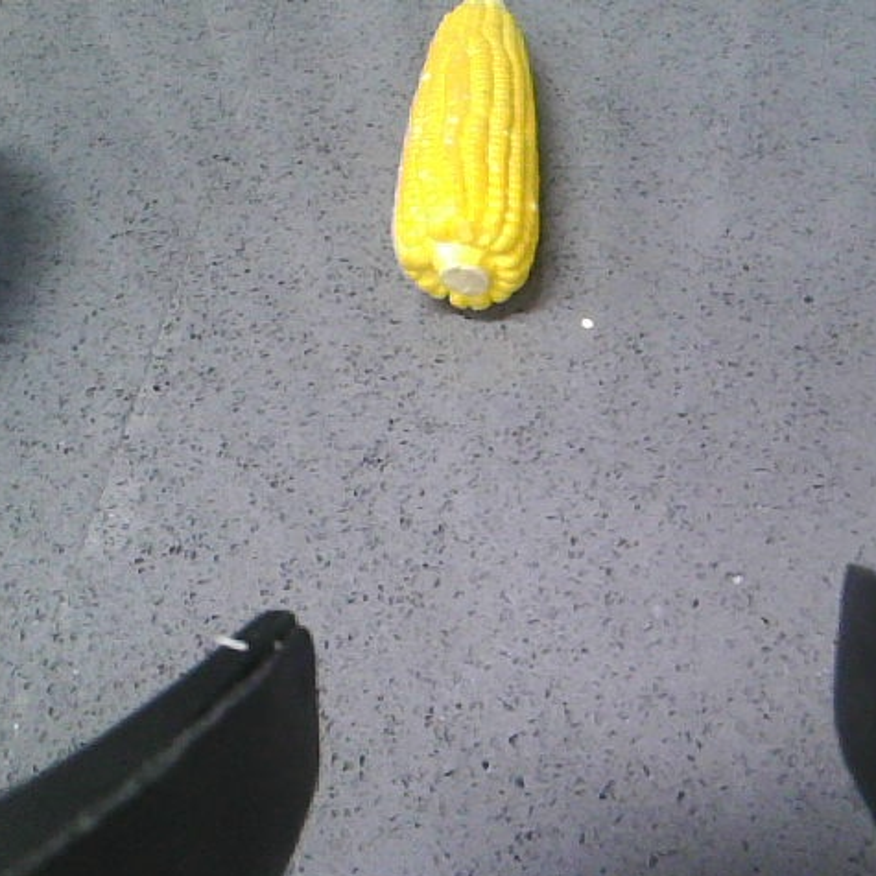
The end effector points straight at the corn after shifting 3.8 cm left and 3.2 cm up.
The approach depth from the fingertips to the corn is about 21.3 cm.
